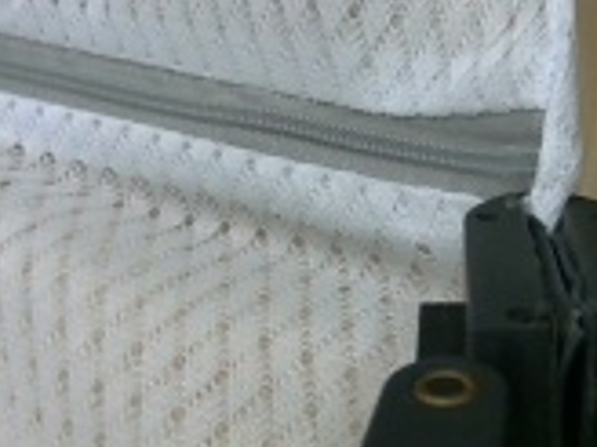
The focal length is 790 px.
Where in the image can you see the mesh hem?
[547,194]

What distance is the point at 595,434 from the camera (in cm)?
7.2

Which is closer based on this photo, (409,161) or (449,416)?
(449,416)

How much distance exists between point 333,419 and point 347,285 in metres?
0.026

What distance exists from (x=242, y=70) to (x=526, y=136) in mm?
66

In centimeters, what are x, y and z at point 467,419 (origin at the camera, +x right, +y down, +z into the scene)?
(1.4, 1.6, 6.3)

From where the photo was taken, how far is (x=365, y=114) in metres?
0.163

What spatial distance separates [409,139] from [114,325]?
6.3 centimetres

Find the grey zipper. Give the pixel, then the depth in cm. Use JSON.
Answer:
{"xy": [125, 96], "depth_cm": 18.5}

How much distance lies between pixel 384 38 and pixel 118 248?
66mm

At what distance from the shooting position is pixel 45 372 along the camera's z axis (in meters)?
0.148

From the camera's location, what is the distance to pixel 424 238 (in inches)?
5.35

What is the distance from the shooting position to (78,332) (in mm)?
150

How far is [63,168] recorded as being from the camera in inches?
7.21

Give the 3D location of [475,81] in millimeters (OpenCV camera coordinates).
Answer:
(34, -28, 150)

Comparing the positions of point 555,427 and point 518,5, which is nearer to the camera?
point 555,427

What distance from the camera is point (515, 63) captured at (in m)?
0.145

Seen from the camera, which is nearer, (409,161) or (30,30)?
(409,161)

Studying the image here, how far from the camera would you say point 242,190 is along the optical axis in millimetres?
163
